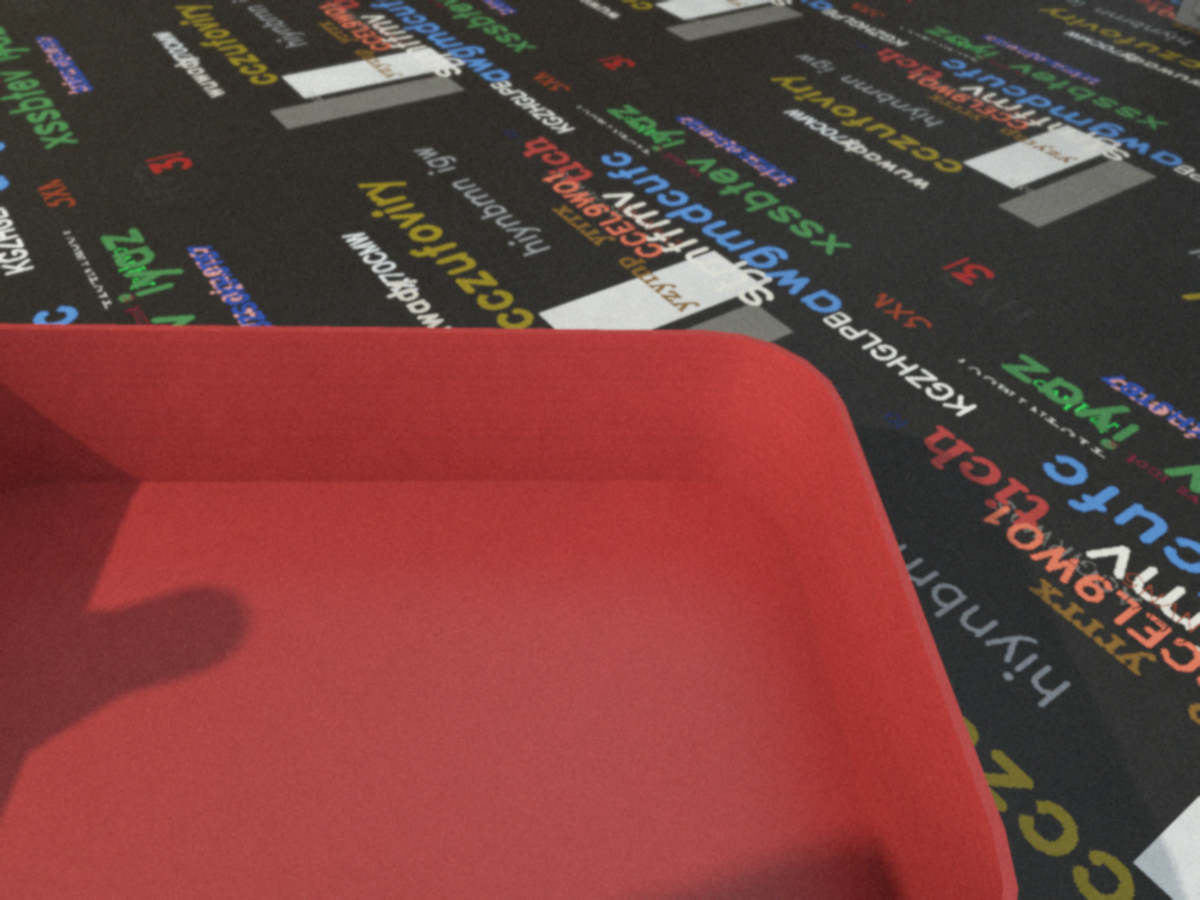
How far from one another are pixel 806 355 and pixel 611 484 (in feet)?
0.40

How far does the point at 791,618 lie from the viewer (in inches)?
12.15

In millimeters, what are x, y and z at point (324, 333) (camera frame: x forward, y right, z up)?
(298, -86, 36)

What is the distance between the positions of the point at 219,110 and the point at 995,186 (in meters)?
0.45

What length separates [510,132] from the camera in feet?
1.84

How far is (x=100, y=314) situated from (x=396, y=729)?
0.25 m

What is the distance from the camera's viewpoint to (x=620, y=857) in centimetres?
24.9

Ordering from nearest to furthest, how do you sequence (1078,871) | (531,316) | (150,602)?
(1078,871), (150,602), (531,316)

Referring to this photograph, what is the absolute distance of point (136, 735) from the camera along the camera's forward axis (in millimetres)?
266

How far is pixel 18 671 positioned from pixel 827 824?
236 millimetres

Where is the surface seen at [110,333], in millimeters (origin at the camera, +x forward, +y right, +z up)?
(293, -151, 36)

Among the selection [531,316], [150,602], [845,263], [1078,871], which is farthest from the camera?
[845,263]

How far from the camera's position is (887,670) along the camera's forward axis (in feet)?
0.80

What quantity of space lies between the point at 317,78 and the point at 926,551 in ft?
1.57

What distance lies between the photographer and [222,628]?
294 millimetres

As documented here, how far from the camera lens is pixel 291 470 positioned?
1.106 feet

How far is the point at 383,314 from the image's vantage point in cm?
42.2

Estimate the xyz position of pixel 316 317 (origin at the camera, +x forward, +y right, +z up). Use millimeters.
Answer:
(418, -124, 58)

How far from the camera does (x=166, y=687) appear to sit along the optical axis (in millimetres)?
278

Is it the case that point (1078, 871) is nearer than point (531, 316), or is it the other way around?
point (1078, 871)

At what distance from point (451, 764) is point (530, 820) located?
2.8 cm

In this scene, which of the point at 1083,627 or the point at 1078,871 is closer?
the point at 1078,871

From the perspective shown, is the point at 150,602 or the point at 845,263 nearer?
the point at 150,602
